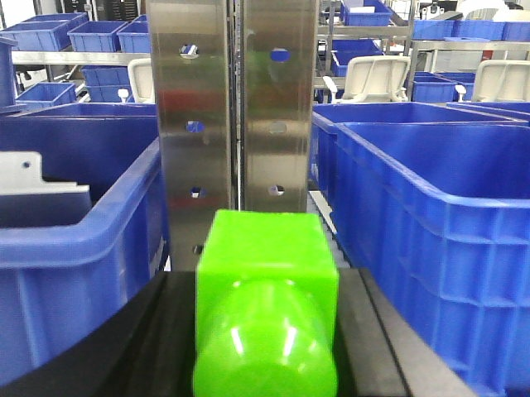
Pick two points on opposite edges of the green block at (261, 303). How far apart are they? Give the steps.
True span ≈ 3.0 cm
Endpoints: (196, 303), (336, 304)
Span in the image = √((336 - 196)² + (304 - 303)²) = 140 px
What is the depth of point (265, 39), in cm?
25.0
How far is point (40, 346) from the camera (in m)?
0.226
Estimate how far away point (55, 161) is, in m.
0.647
